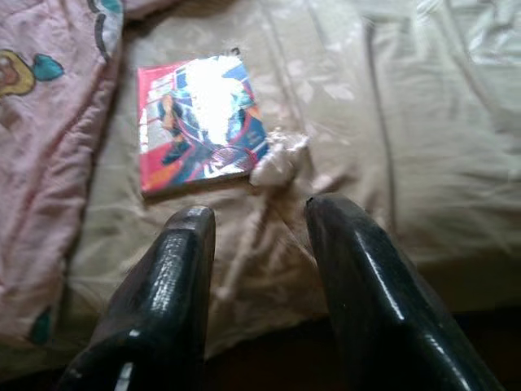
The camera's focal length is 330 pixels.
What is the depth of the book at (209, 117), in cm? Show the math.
Real size ≈ 15.2 cm
Edges: (139, 132), (257, 108)
Size in pixels = √((257 - 139)² + (132 - 108)²) = 120 px
Distance = focal length × real size / size in pixels = 330 × 15.2 / 120 = 41.8 cm
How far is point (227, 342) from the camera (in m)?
0.436
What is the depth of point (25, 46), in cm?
44.1
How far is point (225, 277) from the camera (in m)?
0.338
